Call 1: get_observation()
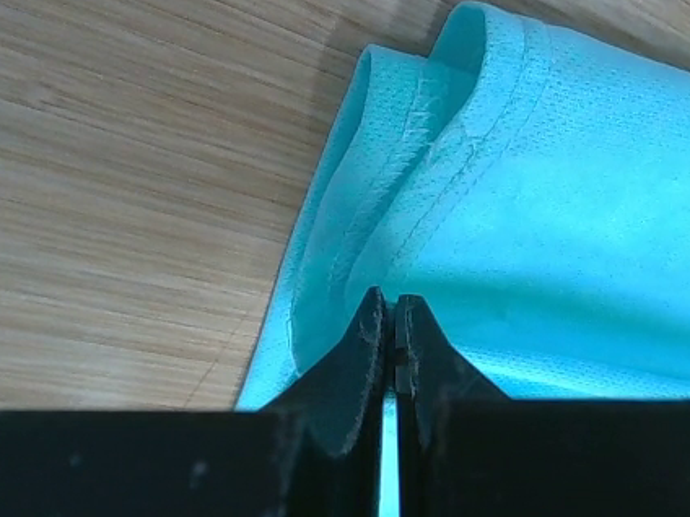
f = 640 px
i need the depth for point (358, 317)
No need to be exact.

13 centimeters

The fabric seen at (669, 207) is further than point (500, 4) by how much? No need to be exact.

3 centimeters

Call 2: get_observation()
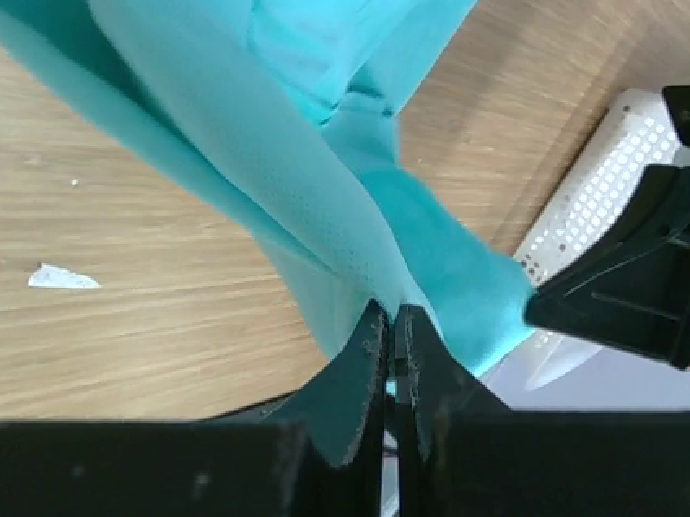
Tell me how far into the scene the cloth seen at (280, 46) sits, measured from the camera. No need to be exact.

28 centimeters

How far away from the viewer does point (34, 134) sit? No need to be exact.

25 centimeters

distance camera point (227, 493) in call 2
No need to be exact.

3 centimeters

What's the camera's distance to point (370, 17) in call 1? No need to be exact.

12 centimeters

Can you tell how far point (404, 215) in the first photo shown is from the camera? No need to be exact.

14 centimeters

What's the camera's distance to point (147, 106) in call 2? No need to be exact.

20 centimeters

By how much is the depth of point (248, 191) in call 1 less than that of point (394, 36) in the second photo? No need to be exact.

18 centimeters

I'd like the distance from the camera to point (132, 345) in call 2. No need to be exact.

37 centimeters

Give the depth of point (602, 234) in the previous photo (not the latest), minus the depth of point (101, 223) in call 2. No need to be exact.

-14 centimeters

